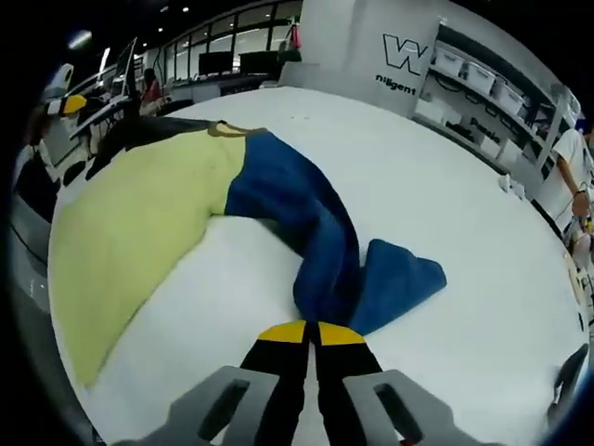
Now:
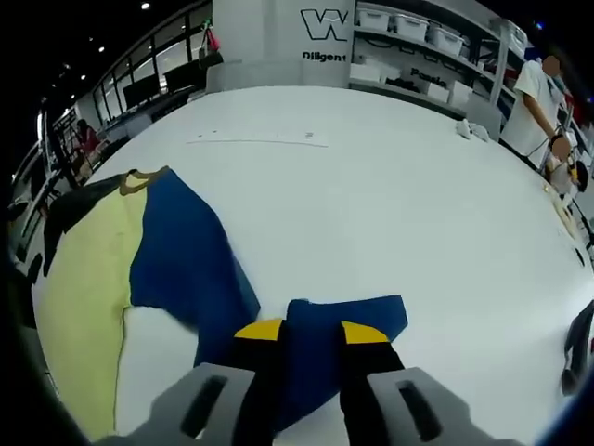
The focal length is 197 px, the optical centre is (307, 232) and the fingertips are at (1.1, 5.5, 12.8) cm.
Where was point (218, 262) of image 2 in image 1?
[328, 202]
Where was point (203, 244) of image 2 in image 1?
[311, 187]
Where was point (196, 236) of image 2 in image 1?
[303, 180]
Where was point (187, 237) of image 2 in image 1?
[295, 179]
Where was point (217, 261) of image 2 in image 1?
[327, 201]
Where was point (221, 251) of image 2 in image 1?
[330, 196]
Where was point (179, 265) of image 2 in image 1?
[286, 194]
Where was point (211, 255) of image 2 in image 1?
[319, 195]
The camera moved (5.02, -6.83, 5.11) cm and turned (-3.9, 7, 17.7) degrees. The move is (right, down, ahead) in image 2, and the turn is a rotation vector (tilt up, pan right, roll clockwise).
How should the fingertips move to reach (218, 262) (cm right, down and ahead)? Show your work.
In image 1: (328, 202)
Lens distortion: small
Corrected for the turn = (328, 202) rotated by (3.9, -7, -17.7) degrees = (292, 187)
Disparity in y = 187 − 262 = -75 px
Pixels from centre = 187 − 232 = -45 px
Depth = (focal length × move down − pixels from centre × move ahead) / disparity = (197 × (-6.83) − (-45) × 5.11) / (-75) = (-1345.51 − (-229.95)) / (-75) = -1115.56 / (-75) = 14.9 cm
Right of the camera ≈ -7.3 cm
Down from the camera ≈ 2.5 cm
From the fingertips = (right, down, depth) − fingertips = (-7.3, 2.5, 14.9) − (1.1, 5.5, 12.8) = (-8.4, -3.0, 2.1) cm
Between the fingers? no
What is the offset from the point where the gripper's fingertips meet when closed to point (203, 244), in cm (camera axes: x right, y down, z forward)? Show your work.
In image 1: (311, 187)
Lens distortion: too large to triangulate
Estimated depth ≈ 15.4 cm
Right of the camera ≈ -9.0 cm
Down from the camera ≈ 1.1 cm
From the fingertips = (right, down, depth) − fingertips = (-9.0, 1.1, 15.4) − (1.1, 5.5, 12.8) = (-10.1, -4.4, 2.6) cm
Between the fingers? no
